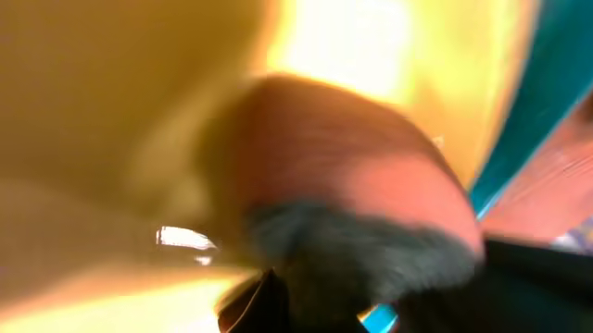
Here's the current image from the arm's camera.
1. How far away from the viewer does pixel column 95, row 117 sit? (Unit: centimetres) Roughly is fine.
7cm.
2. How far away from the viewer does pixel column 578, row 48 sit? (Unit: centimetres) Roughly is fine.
9cm.
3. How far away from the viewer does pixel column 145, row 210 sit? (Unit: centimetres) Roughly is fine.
9cm.
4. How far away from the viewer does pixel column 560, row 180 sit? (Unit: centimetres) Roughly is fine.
20cm.
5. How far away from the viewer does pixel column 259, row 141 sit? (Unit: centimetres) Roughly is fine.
8cm.
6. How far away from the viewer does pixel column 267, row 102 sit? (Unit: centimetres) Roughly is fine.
8cm.
